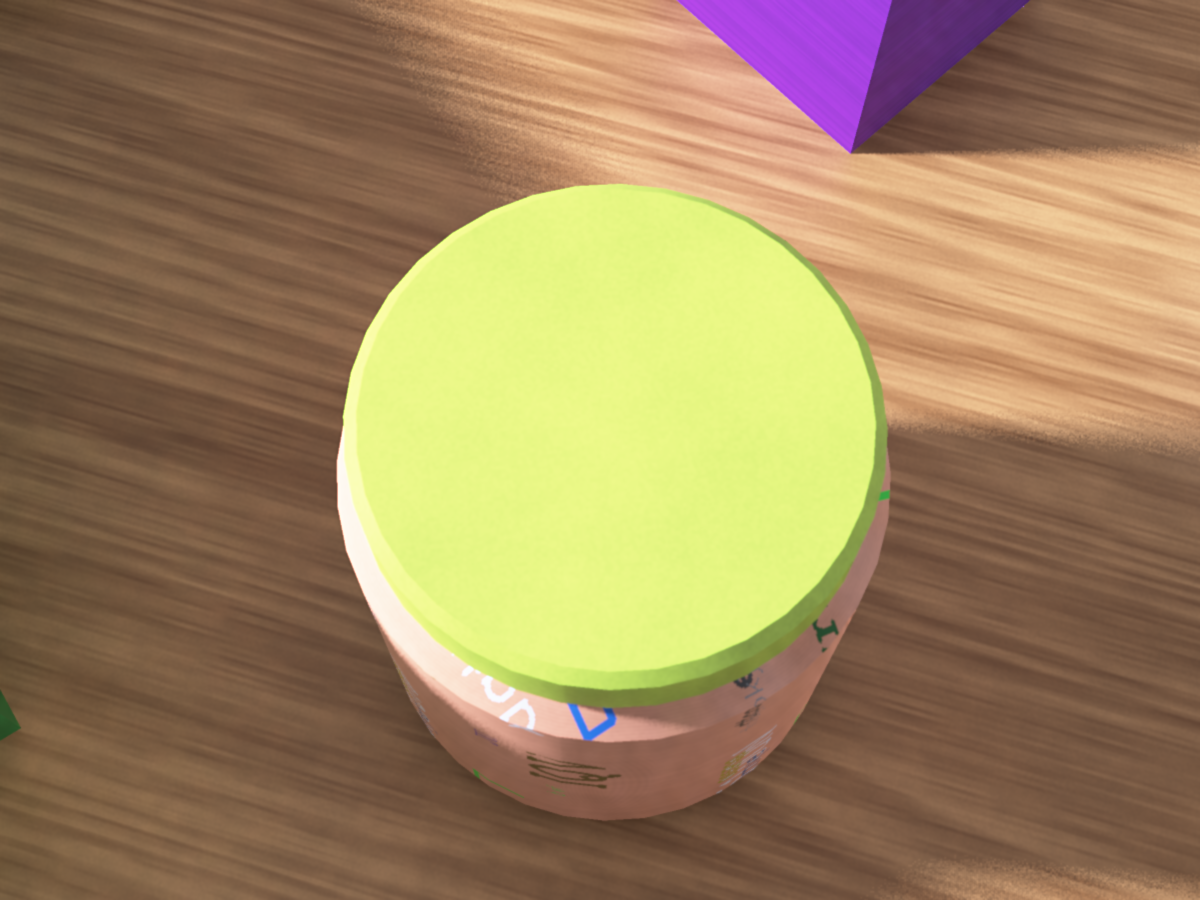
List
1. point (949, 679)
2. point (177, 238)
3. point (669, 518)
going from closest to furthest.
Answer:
point (669, 518), point (949, 679), point (177, 238)

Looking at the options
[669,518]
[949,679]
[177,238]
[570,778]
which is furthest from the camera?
[177,238]

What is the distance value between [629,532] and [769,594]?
0.02 metres

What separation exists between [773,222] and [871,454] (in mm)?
131

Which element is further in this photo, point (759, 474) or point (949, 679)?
point (949, 679)

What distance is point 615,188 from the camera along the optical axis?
0.26m

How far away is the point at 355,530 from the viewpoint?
0.25 meters

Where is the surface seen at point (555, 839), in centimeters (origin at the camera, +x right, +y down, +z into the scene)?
(-0.8, 7.1, 31.5)

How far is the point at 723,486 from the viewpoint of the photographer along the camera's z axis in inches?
9.37

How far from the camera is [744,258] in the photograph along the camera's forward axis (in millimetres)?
251

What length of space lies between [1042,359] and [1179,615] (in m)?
0.06

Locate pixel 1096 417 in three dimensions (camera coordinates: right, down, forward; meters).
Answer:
(0.100, -0.007, 0.346)

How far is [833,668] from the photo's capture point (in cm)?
32.7

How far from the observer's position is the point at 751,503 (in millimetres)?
237

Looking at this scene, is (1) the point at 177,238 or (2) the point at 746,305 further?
(1) the point at 177,238

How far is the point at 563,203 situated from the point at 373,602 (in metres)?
0.07

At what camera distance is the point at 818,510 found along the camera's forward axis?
0.777 feet

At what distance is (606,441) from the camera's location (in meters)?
0.24

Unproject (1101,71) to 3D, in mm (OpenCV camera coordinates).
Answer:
(109, -83, 375)

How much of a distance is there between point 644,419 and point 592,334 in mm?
15

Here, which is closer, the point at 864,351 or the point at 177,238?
the point at 864,351

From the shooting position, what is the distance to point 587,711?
0.24m
